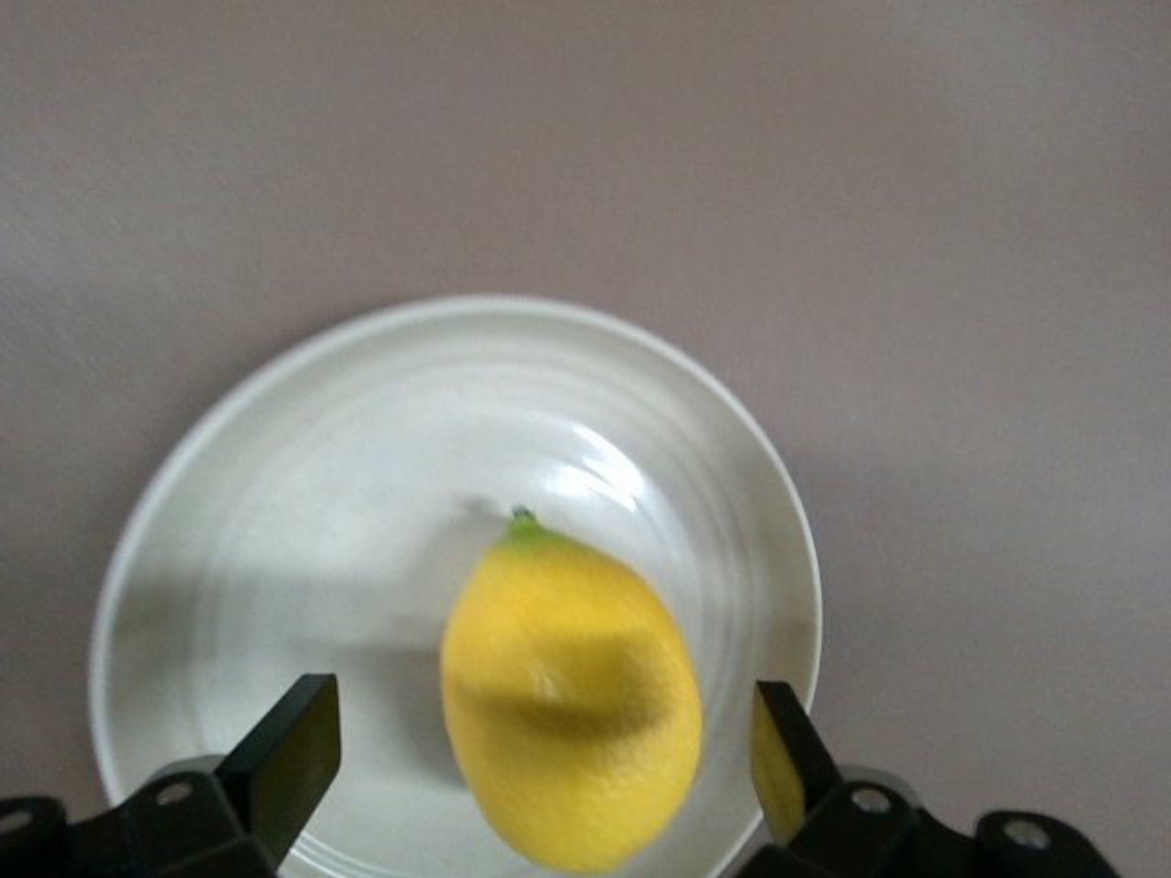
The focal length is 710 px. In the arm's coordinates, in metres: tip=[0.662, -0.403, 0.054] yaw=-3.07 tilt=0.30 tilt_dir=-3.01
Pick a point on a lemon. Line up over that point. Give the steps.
Lemon: pixel (571, 705)
Spot straight below the gripper: (546, 714)
Offset right in the image ~ 0.004 m
Offset up in the image ~ 0.005 m
Image right, in the arm's axes = (cos(yaw), sin(yaw)) = (cos(-3.07), sin(-3.07)) = (-0.997, -0.072)
Image up, in the arm's axes = (-sin(yaw), cos(yaw)) = (0.072, -0.997)
Move = offset right * image right + offset up * image up = 0.004 * (-0.997, -0.072) + 0.005 * (0.072, -0.997) = (-0.004, -0.005) m
Target = tip + move = (0.662, -0.403) + (-0.004, -0.005) = (0.658, -0.408) m
Length of the move = sqrt((-0.004)**2 + (-0.005)**2) = 0.006 m
Lined up already (within 0.02 m)? 0.006 < 0.02, so yes
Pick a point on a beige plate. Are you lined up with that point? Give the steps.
Beige plate: pixel (275, 511)
Spot straight below the gripper: (546, 714)
Offset right in the image ~ -0.062 m
Offset up in the image ~ 0.045 m
Image right, in the arm's axes = (cos(yaw), sin(yaw)) = (cos(-3.07), sin(-3.07)) = (-0.997, -0.072)
Image up, in the arm's axes = (-sin(yaw), cos(yaw)) = (0.072, -0.997)
Move = offset right * image right + offset up * image up = -0.062 * (-0.997, -0.072) + 0.045 * (0.072, -0.997) = (0.065, -0.040) m
Target = tip + move = (0.662, -0.403) + (0.065, -0.040) = (0.727, -0.443) m
Length of the move = sqrt(0.065**2 + (-0.040)**2) = 0.076 m
Lined up (within 0.02 m)? 0.076 >= 0.02, so no
